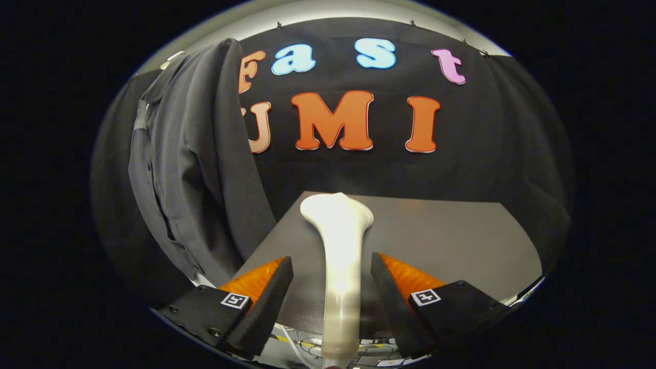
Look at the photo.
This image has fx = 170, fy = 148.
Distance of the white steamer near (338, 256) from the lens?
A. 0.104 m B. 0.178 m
B
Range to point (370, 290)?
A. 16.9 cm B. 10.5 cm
A
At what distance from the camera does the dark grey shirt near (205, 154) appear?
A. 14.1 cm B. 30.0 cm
A
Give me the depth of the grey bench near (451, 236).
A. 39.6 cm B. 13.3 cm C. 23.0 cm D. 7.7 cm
C
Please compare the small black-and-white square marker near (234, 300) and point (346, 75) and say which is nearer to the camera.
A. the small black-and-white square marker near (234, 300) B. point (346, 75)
A
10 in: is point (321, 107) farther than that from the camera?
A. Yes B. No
A
